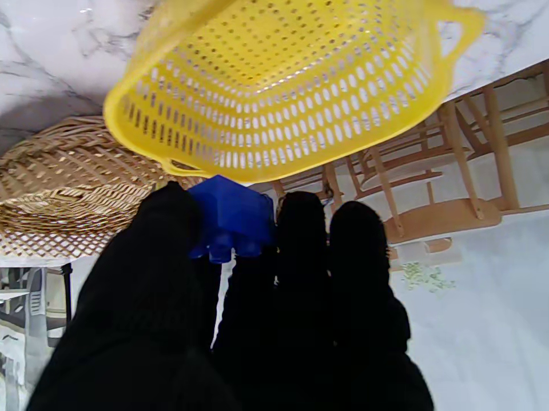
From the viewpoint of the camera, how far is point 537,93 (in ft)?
1.895

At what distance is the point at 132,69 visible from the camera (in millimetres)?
129

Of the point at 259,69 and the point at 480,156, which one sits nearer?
the point at 259,69

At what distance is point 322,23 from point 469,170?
19.20 inches

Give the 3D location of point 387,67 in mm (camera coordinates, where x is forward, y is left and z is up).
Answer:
(218, -72, 90)

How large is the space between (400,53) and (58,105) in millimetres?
248

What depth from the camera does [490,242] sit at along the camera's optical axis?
537mm

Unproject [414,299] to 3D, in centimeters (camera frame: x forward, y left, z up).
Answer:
(55.5, -23.3, -16.0)

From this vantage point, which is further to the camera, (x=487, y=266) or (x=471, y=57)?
(x=487, y=266)

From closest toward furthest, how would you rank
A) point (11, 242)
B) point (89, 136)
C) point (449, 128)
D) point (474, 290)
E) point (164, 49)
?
point (164, 49), point (89, 136), point (11, 242), point (474, 290), point (449, 128)

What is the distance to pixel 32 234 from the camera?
39.2cm

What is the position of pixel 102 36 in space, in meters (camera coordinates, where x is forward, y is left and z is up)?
(0.183, 0.106, 0.104)

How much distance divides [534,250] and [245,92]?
513 millimetres

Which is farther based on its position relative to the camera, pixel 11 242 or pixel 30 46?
pixel 11 242

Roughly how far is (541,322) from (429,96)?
0.462 m

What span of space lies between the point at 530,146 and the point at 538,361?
328 mm

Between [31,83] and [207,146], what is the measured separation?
131 millimetres

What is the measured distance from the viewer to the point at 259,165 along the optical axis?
0.263 metres

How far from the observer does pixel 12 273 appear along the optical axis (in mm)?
1723

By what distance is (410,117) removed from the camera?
21.5 cm

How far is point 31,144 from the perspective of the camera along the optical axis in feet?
0.743

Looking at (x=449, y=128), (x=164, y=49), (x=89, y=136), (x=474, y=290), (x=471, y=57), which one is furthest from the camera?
(x=449, y=128)

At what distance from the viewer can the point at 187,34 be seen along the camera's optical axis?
0.113 metres
